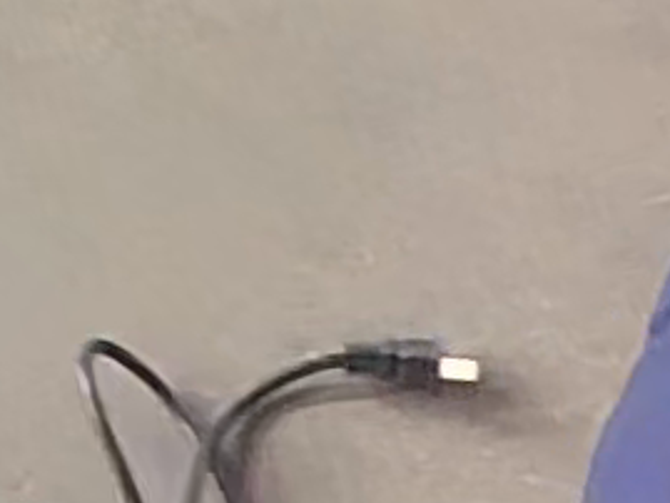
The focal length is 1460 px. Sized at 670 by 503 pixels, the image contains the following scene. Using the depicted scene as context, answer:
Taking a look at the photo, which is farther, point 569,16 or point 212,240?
point 569,16

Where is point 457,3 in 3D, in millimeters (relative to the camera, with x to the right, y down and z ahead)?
(65, -132, 785)

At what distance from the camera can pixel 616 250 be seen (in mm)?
682

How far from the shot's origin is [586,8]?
0.788 metres

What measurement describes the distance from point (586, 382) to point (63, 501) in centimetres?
23.0

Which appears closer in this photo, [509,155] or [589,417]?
[589,417]

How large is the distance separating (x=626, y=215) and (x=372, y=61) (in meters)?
0.158

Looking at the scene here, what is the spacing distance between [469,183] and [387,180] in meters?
0.040

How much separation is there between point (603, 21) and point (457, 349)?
0.754 ft

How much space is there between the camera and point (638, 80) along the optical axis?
75.5 cm

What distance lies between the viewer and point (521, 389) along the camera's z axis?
2.086 ft

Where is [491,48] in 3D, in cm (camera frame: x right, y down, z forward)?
(8.2, -10.6, 77.0)

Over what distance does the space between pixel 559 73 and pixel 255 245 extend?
189mm

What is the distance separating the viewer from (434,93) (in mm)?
757

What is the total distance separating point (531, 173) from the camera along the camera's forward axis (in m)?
0.719

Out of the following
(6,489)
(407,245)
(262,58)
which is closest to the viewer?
(6,489)

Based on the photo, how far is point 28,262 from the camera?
69.5cm

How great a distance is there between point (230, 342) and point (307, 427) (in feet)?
0.191

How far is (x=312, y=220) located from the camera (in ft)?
2.305

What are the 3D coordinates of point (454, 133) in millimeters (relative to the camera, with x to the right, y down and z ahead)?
(60, -59, 737)

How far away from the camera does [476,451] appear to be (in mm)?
624

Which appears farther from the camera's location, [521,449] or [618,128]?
[618,128]

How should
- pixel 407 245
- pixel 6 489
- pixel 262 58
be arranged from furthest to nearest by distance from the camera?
pixel 262 58
pixel 407 245
pixel 6 489
